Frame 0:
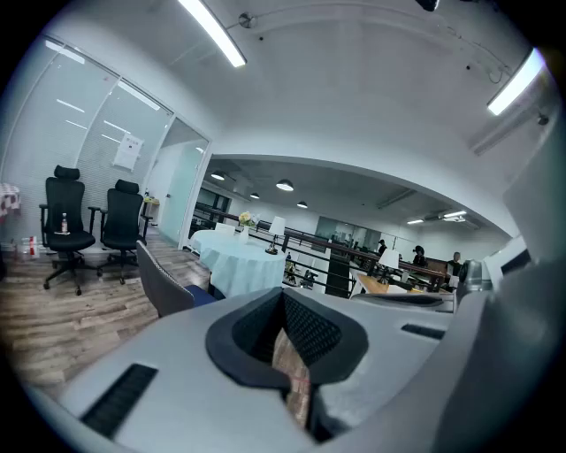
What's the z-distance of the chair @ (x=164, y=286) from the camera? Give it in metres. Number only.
0.39
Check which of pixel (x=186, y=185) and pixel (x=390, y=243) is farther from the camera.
pixel (x=390, y=243)
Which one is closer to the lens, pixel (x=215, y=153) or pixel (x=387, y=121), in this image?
pixel (x=387, y=121)
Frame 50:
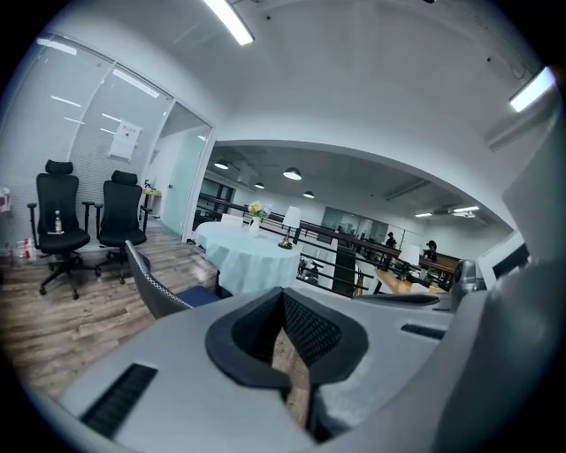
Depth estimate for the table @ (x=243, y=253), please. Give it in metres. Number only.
0.82
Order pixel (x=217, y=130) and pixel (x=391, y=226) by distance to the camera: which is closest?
pixel (x=217, y=130)
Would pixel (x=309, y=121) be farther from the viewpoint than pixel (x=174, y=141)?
No.
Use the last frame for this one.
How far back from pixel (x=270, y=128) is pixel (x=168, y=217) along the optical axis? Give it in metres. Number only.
0.48
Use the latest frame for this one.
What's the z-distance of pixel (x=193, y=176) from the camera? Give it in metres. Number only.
2.15
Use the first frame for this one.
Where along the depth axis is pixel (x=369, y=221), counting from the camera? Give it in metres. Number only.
5.02
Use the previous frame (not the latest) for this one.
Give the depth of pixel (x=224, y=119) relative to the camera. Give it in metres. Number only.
2.38
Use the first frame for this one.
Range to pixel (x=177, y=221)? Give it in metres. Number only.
2.35
